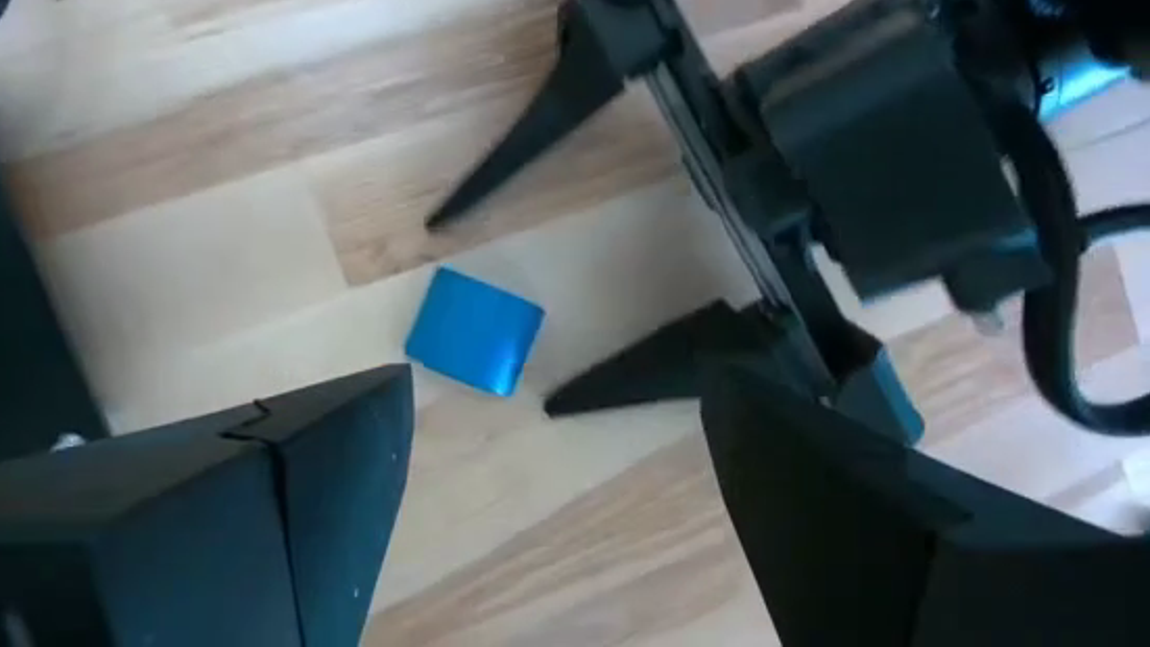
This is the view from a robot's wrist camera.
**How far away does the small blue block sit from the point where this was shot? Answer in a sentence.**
The small blue block lies at roughly 210 millimeters from the camera.

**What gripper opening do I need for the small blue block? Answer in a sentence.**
The true width of the small blue block is 38 millimeters.

